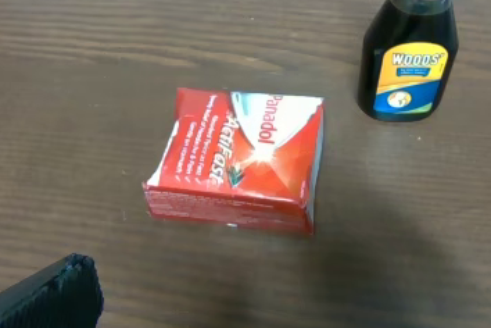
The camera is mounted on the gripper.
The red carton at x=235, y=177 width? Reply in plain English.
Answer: To fit around the red carton at x=235, y=177, the fingers should spread 3.0 inches.
